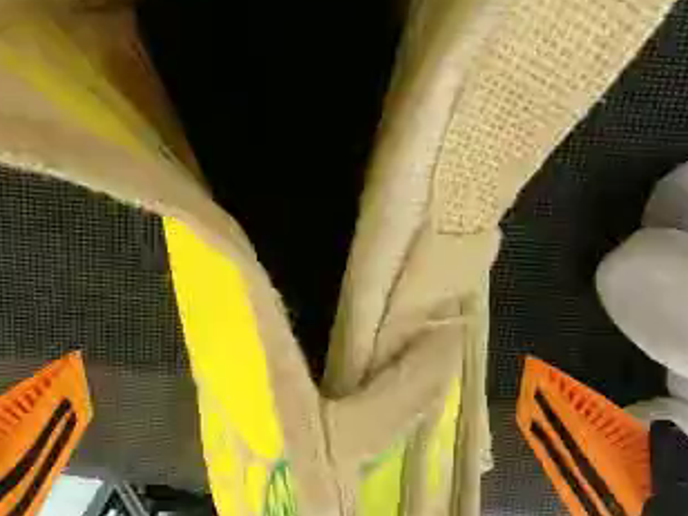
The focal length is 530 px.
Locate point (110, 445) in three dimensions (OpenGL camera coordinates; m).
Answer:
(-0.210, -0.168, -0.462)

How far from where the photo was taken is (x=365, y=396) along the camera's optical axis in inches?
5.07

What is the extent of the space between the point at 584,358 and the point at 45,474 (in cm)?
40.6

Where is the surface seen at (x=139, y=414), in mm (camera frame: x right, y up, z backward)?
(-180, -136, -454)

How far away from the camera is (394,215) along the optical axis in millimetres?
118

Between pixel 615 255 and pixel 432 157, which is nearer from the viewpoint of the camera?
pixel 432 157

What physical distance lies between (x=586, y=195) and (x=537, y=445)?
0.928ft

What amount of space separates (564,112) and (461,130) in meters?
0.020

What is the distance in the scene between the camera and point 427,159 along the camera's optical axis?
0.113 metres

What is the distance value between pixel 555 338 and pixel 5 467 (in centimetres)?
40.0

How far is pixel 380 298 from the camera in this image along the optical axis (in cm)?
12.4

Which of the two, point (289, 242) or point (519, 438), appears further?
point (519, 438)

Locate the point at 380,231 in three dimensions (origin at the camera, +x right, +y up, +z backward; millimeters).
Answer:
(8, 6, -119)

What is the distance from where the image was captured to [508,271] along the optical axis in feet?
1.381

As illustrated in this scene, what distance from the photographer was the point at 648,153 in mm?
403

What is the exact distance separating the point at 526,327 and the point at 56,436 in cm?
36.3

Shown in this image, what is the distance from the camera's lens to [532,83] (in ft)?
0.358

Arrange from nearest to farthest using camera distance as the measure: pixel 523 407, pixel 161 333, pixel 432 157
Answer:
pixel 432 157, pixel 523 407, pixel 161 333

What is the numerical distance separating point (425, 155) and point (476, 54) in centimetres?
2.2

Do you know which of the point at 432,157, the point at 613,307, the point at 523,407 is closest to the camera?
the point at 432,157

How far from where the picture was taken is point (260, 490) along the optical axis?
0.311m

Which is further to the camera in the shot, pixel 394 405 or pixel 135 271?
pixel 135 271

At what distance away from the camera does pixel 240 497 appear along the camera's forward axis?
344 mm
